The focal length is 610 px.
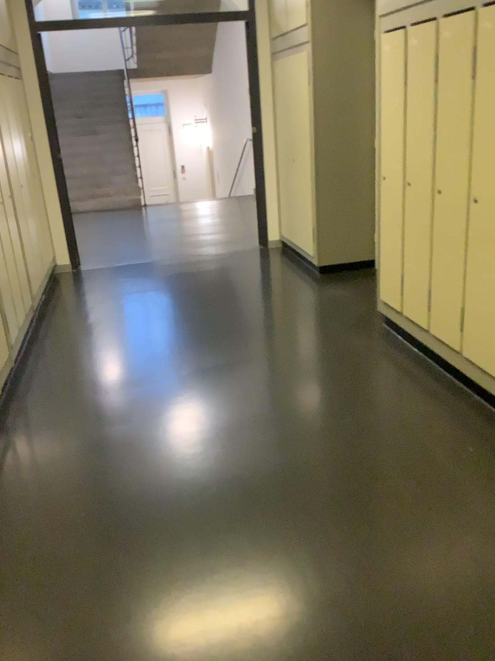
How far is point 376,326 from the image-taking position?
410 cm

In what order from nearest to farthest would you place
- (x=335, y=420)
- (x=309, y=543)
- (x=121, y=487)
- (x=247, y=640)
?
(x=247, y=640), (x=309, y=543), (x=121, y=487), (x=335, y=420)

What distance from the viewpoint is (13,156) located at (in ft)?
13.2

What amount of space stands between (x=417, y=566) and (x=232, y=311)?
278 cm

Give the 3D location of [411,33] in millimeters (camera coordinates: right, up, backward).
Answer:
(848, 1535, -3139)

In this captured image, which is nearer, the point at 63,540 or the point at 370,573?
the point at 370,573

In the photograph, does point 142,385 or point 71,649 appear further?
point 142,385

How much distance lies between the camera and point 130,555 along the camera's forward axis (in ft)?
7.14

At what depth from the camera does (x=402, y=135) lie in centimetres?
340

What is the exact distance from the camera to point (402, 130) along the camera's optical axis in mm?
3391

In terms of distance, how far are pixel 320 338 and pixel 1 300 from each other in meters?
1.93

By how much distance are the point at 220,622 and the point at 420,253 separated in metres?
2.27

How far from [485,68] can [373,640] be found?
7.23ft

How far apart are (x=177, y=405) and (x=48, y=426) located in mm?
650

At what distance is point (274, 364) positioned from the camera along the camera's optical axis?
363 centimetres

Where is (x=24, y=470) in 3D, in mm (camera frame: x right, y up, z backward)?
(-984, -617, -2727)

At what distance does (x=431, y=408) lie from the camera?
9.84 ft

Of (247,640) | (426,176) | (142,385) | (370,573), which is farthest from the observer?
(142,385)

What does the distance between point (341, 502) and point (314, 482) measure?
17 cm

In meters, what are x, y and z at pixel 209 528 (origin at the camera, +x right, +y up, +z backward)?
(-0.14, -0.73, -2.29)

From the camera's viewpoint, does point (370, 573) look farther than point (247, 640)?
Yes

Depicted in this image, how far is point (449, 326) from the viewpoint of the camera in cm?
320

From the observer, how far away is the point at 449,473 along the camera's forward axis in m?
2.49
